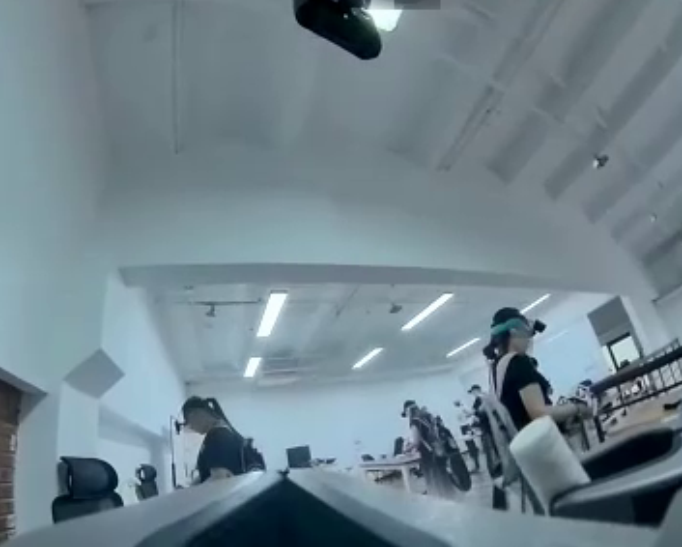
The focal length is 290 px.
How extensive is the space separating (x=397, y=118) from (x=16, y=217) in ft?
8.317

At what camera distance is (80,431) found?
2.722ft

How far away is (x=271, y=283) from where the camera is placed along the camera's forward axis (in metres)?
1.818

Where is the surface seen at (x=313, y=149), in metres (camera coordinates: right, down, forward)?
(-0.193, -1.020, 2.361)

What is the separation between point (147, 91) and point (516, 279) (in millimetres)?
3326

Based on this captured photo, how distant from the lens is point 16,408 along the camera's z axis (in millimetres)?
609

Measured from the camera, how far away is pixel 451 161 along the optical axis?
2.833 m

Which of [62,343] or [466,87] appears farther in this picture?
[466,87]

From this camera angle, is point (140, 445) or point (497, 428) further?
point (140, 445)

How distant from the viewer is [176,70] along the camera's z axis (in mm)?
1447

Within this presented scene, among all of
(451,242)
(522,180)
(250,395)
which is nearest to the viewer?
(451,242)

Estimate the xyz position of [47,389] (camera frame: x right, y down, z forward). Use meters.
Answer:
(-1.147, 0.428, 0.722)

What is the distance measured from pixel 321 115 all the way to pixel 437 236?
1.280 metres

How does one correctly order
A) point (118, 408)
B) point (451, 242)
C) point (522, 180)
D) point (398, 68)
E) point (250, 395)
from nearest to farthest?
1. point (118, 408)
2. point (398, 68)
3. point (451, 242)
4. point (522, 180)
5. point (250, 395)

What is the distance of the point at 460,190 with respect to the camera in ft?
9.475

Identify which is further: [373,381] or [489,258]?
[373,381]

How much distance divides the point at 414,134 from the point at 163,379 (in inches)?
148.59

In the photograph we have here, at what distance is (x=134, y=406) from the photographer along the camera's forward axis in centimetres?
183.4

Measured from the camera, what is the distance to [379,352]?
5.021 m

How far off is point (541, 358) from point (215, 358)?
5477 millimetres

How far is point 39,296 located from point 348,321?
3661mm

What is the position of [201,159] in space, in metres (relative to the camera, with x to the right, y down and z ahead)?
(-0.953, -0.853, 1.902)

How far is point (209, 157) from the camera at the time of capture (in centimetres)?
193.2
